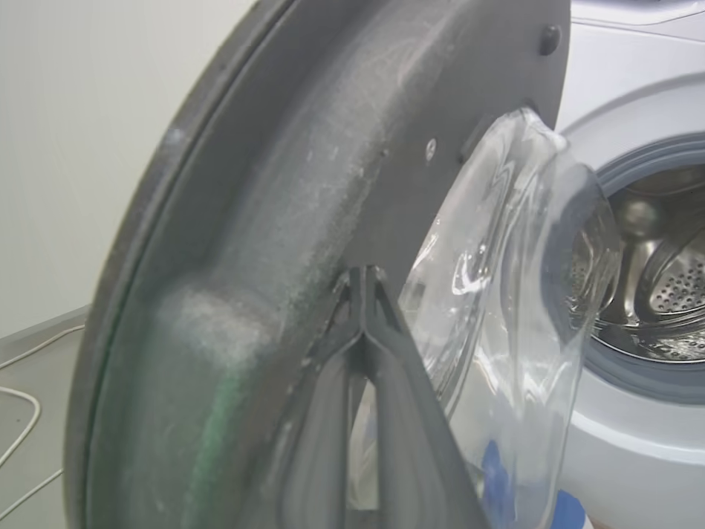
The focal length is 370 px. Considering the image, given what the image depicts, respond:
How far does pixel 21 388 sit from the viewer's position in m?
0.76

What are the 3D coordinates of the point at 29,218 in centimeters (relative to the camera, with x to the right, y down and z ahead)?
(-61.9, -8.7, 70.3)

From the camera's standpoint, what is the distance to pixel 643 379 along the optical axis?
0.47 meters

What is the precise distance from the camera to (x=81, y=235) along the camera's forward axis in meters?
0.79

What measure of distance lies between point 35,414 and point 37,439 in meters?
0.07

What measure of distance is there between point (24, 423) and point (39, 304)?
9.52 inches

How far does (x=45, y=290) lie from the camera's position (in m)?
0.79

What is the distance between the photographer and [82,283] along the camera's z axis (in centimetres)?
83.6

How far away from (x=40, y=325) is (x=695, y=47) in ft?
3.90

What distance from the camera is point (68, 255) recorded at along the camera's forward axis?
0.79m

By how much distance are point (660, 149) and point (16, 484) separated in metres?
1.04

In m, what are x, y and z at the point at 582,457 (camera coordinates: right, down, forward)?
(0.349, 0.294, 0.539)

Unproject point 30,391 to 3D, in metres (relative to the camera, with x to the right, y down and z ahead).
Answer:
(-0.658, 0.261, 0.754)

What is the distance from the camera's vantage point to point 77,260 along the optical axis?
2.653 feet

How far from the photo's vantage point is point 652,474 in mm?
491

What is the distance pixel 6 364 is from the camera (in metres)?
0.81

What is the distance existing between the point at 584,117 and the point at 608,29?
0.305ft

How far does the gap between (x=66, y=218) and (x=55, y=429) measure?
1.329 ft
